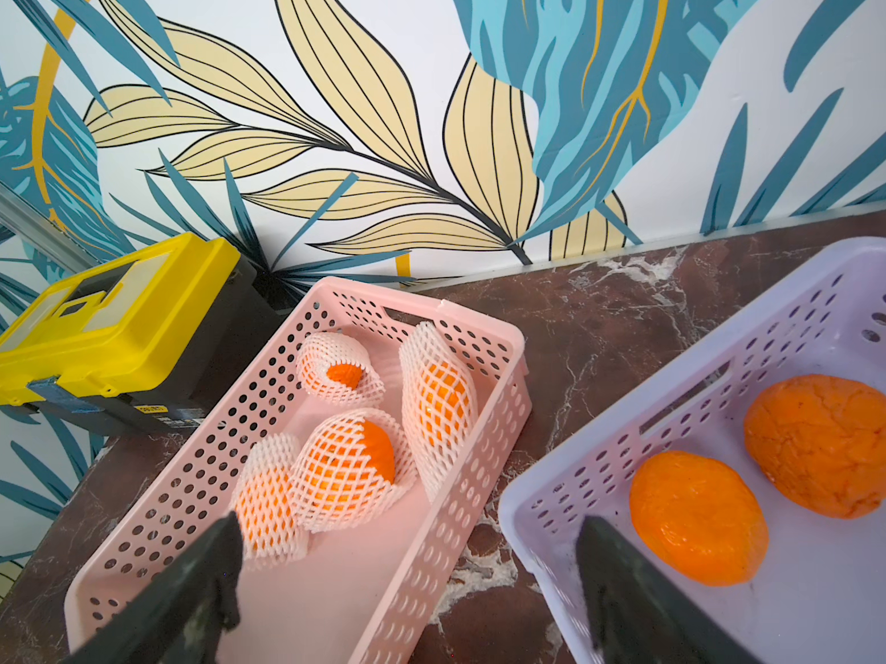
### Which side, right or left, should the arm veer to deliberately nudge the purple basket at (854, 594)? Return JSON.
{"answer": "right"}

### Which side of the purple basket at (854, 594) do I nudge, right or left, so it ends up closer to the middle of the image? Return JSON.
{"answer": "right"}

